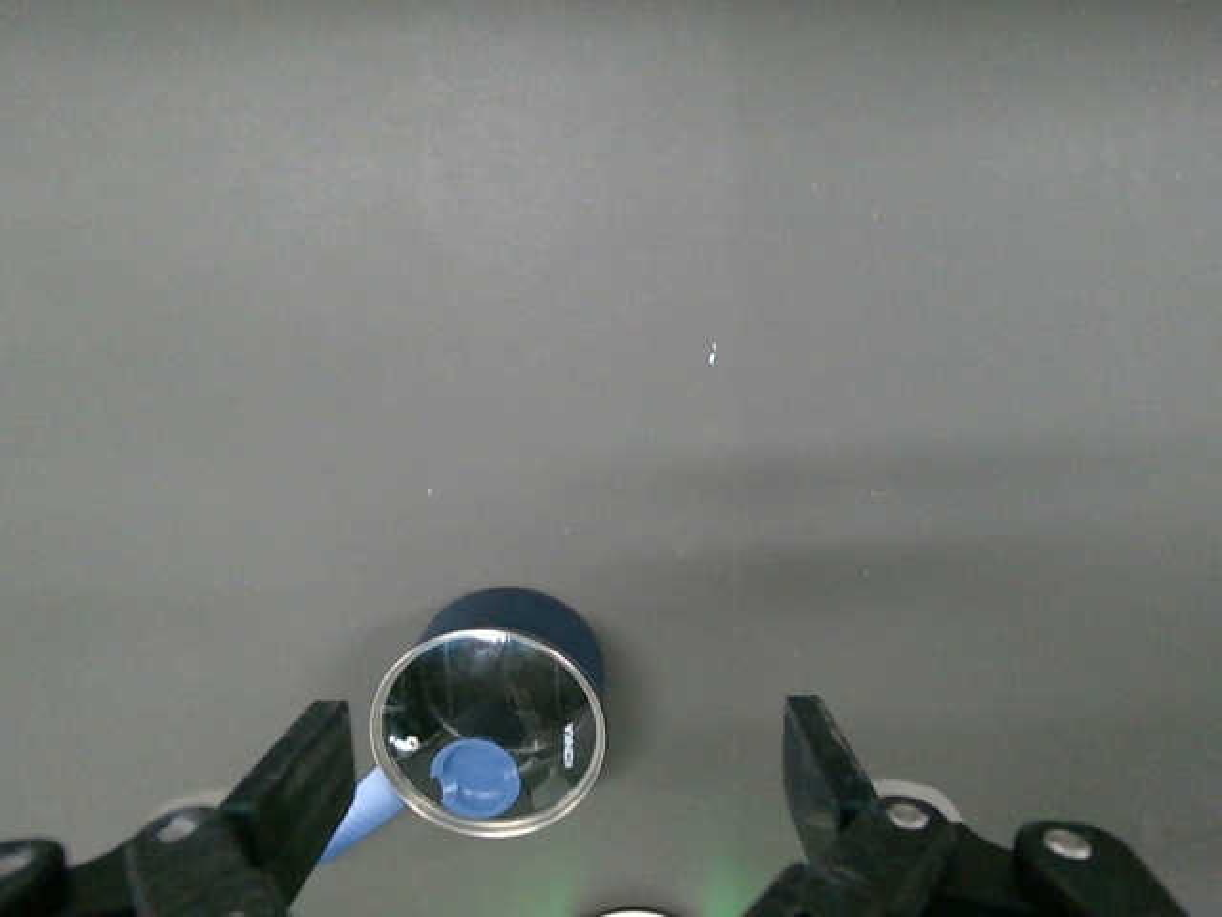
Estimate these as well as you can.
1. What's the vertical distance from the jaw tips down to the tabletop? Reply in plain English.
The fingertips are 40.3cm off the tabletop.
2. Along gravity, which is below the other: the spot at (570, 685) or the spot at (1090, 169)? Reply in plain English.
Of the spot at (570, 685) and the spot at (1090, 169), the spot at (1090, 169) is lower.
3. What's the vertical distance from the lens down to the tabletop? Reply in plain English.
The lens's height over the tabletop is 54.6cm.
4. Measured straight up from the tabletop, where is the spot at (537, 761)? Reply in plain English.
Measured up from the tabletop, the spot at (537, 761) is at 8.0cm.
